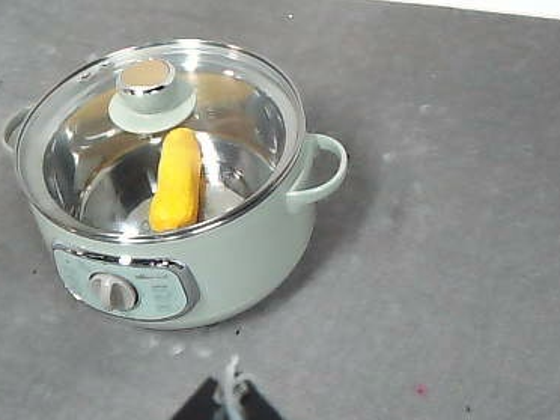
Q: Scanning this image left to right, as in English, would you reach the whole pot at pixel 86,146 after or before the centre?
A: Before.
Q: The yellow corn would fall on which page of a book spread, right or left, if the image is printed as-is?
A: Left.
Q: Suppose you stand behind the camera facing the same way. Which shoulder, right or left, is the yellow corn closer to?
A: Left.
